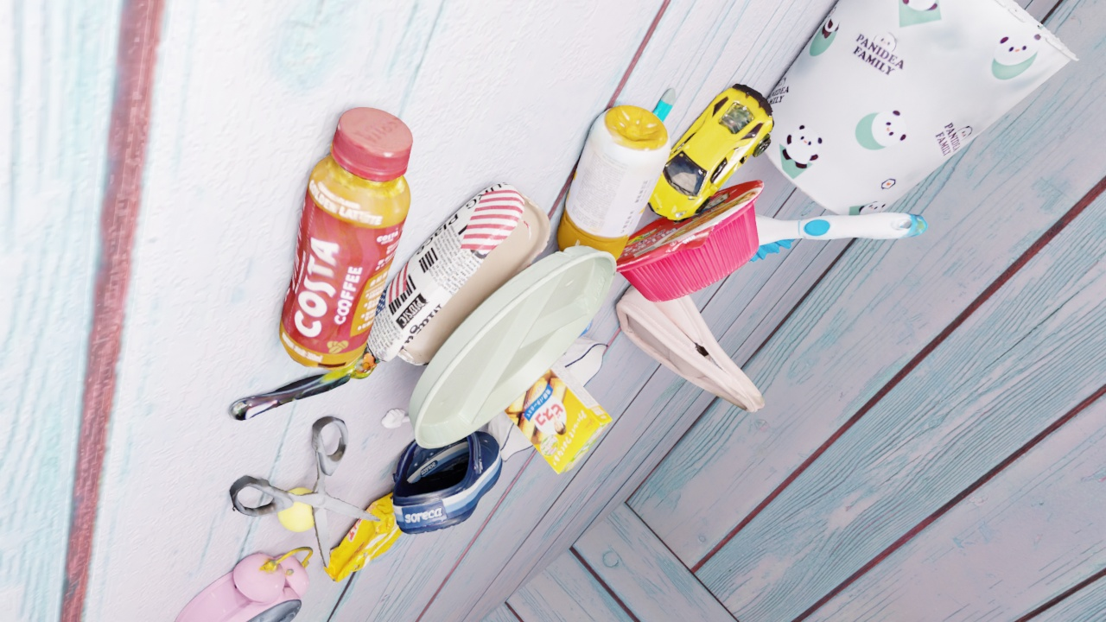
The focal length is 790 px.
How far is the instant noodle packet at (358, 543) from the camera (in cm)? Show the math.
Edges: (392, 494), (325, 572)
True size across the view ~ 12.5 cm
Size in pixels = sqrt((392 - 325)**2 + (572 - 494)**2) = 103 px
Depth = focal length * true size / size in pixels = 790 * 12.5 / 103 = 95.9 cm
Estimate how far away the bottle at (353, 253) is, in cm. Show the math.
Edges: (373, 107), (322, 368)
True size across the view ~ 15.8 cm
Size in pixels = sqrt((373 - 322)**2 + (368 - 107)**2) = 266 px
Depth = focal length * true size / size in pixels = 790 * 15.8 / 266 = 46.9 cm
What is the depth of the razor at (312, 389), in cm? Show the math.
Edges: (231, 416), (378, 359)
True size across the view ~ 12.0 cm
Size in pixels = sqrt((378 - 231)**2 + (416 - 359)**2) = 158 px
Depth = focal length * true size / size in pixels = 790 * 12.0 / 158 = 60.0 cm
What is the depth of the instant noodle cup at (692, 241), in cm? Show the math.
Edges: (616, 271), (754, 209)
True size across the view ~ 16.1 cm
Size in pixels = sqrt((754 - 616)**2 + (271 - 209)**2) = 151 px
Depth = focal length * true size / size in pixels = 790 * 16.1 / 151 = 84.2 cm
